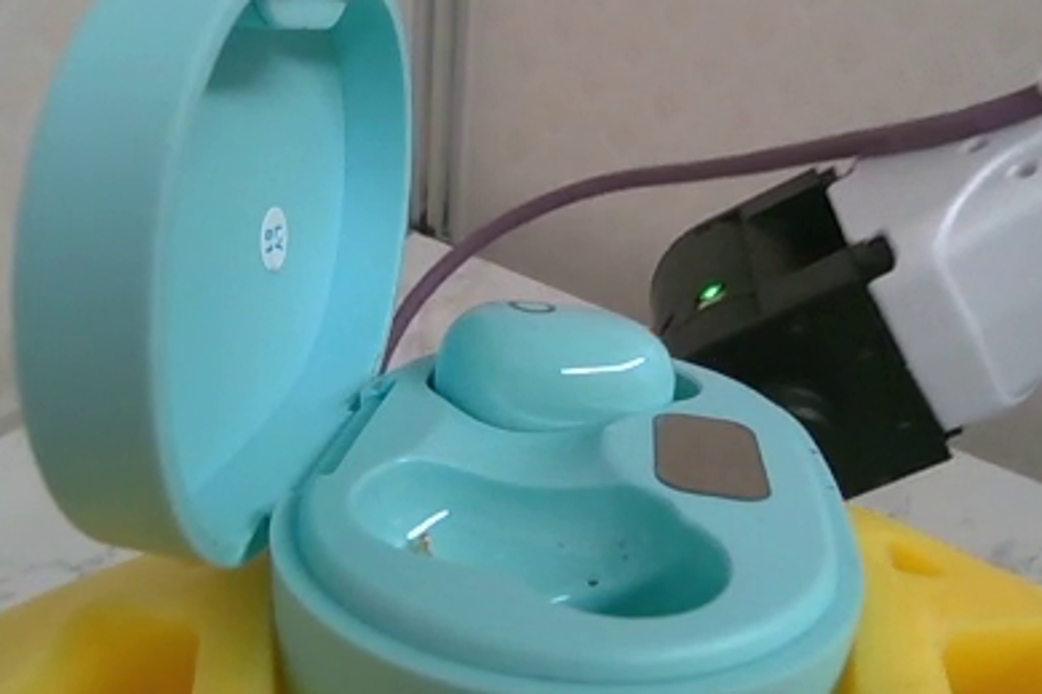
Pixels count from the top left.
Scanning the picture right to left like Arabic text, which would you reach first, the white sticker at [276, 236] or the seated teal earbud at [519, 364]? The seated teal earbud.
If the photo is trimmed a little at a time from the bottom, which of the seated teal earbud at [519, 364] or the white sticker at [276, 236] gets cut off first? The seated teal earbud.
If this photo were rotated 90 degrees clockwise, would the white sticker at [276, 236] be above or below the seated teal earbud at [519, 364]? Above.
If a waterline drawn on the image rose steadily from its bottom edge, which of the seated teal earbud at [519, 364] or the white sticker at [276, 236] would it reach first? The seated teal earbud.
